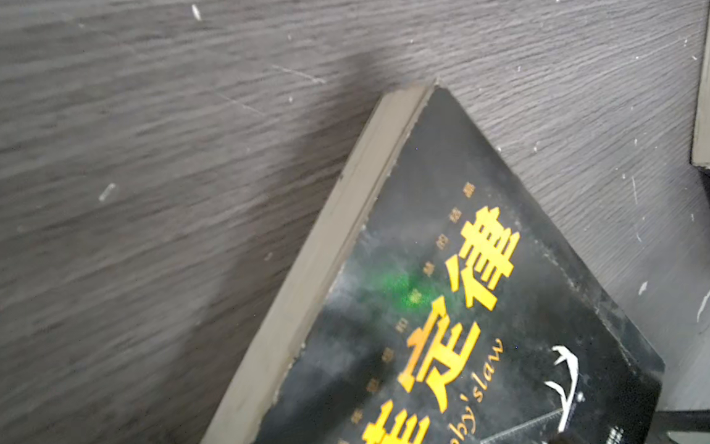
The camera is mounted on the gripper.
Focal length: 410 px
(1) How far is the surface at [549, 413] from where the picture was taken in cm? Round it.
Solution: Around 16 cm
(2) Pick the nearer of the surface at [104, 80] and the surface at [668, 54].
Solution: The surface at [104, 80]
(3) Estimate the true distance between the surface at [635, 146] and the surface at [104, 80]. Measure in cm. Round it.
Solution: Around 25 cm
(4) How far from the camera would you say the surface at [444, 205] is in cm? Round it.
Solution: Around 12 cm
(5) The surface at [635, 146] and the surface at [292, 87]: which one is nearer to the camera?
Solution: The surface at [292, 87]
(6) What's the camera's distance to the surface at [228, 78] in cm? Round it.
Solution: Around 10 cm
